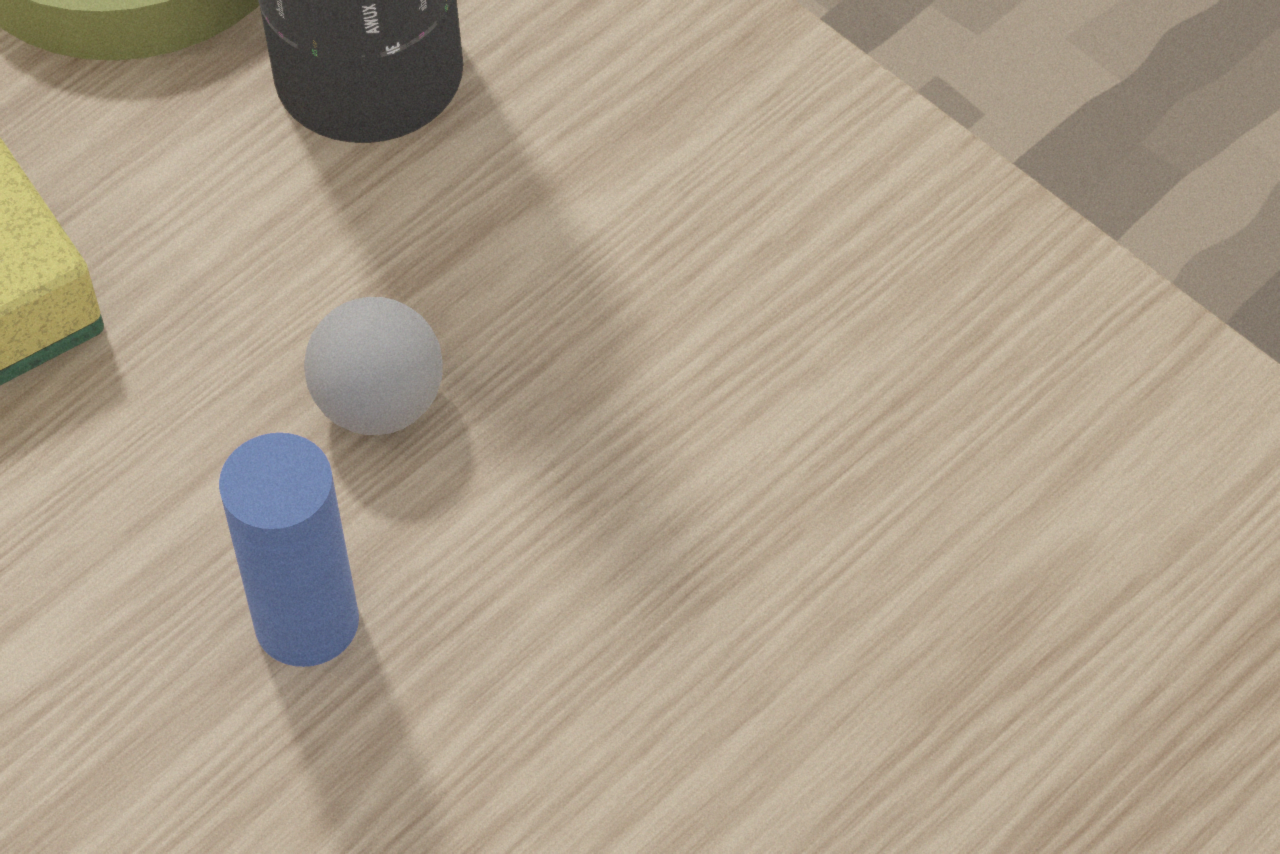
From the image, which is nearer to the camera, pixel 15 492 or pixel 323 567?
pixel 323 567

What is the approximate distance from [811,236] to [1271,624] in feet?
0.603

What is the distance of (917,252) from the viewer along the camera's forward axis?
94.2cm

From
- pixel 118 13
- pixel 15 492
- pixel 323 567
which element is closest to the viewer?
pixel 323 567

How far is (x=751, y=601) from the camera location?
878 millimetres

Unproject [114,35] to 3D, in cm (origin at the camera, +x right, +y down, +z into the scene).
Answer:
(-16.5, -12.3, 97.7)

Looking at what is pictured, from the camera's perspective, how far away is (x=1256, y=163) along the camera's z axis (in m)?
2.023

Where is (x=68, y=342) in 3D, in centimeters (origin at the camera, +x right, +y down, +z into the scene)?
(-16.9, -2.5, 92.4)

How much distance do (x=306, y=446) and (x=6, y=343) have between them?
0.440 feet

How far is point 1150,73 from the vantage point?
2065 millimetres

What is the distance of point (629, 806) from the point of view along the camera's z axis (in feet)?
2.770

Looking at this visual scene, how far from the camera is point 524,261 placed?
0.942m

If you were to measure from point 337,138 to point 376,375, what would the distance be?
118 millimetres

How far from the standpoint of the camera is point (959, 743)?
2.797 ft

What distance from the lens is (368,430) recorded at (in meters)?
0.892

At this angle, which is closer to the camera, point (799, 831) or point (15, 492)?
point (799, 831)

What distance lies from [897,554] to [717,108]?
169mm
